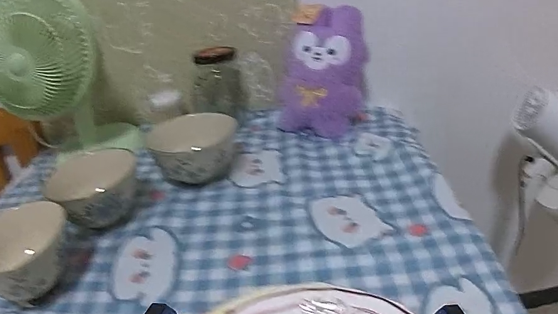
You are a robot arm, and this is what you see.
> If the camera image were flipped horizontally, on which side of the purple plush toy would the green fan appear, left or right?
right
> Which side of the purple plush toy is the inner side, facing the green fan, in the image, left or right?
left
